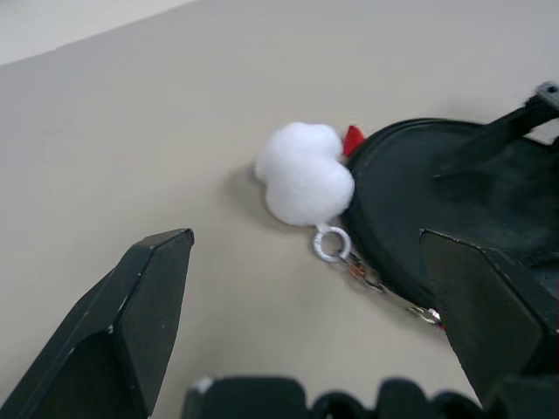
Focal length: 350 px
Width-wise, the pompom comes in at 47 millimeters.
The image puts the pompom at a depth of 191 millimeters.
